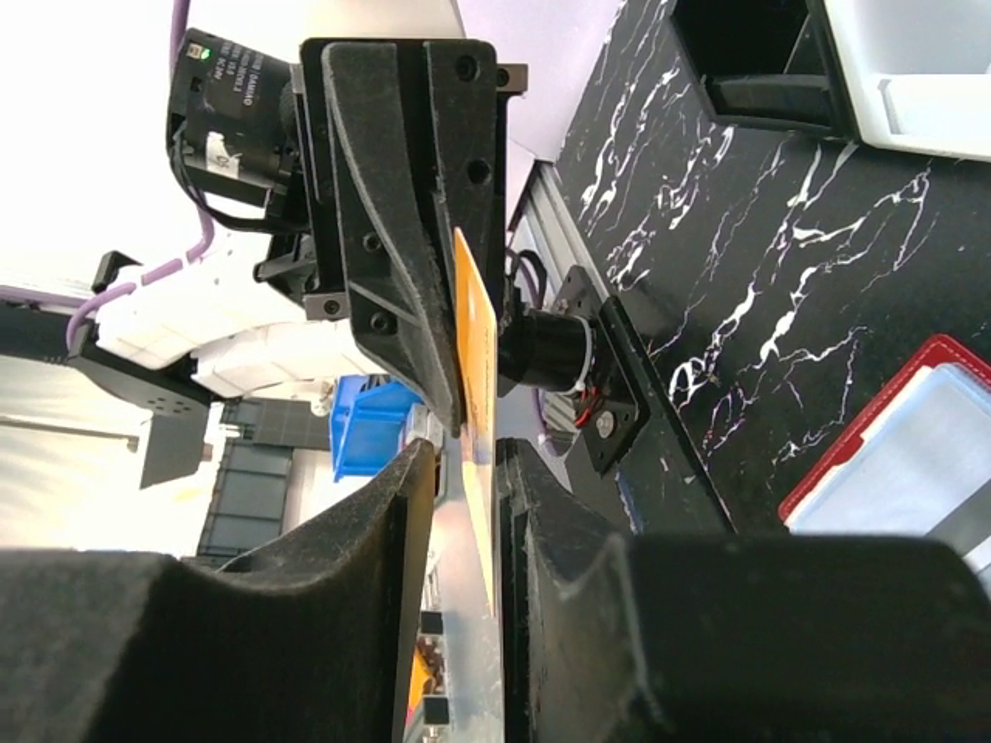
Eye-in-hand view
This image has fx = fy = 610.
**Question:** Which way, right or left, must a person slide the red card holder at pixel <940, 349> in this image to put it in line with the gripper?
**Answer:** left

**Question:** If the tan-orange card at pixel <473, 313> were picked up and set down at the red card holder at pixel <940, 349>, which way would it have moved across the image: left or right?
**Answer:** right

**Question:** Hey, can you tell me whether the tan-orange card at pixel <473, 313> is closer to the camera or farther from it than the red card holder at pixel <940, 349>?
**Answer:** closer

